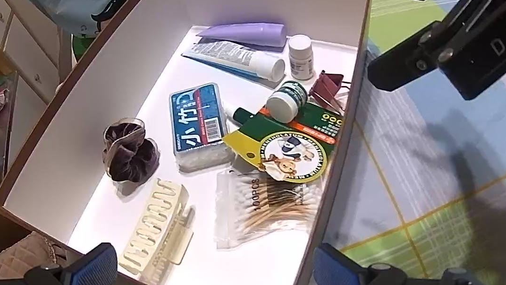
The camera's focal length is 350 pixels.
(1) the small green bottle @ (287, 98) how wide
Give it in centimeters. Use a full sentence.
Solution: The real width of the small green bottle @ (287, 98) is roughly 3.0 cm.
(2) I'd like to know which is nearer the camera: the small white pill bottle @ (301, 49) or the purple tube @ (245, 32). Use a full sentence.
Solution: Depth-wise, of the small white pill bottle @ (301, 49) and the purple tube @ (245, 32), the nearer is the small white pill bottle.
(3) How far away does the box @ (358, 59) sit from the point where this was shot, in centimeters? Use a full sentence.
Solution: The box @ (358, 59) has a depth from the camera of 24.3 cm.
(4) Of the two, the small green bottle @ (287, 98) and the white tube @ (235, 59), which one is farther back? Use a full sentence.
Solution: For the small green bottle @ (287, 98) versus the white tube @ (235, 59), the deeper object is the white tube.
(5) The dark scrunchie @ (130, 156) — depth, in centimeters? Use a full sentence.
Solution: Looking through the camera, the dark scrunchie @ (130, 156) is about 33.4 cm away.
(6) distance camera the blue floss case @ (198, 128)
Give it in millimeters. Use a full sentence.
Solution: The range from the camera to the blue floss case @ (198, 128) is 346 mm.
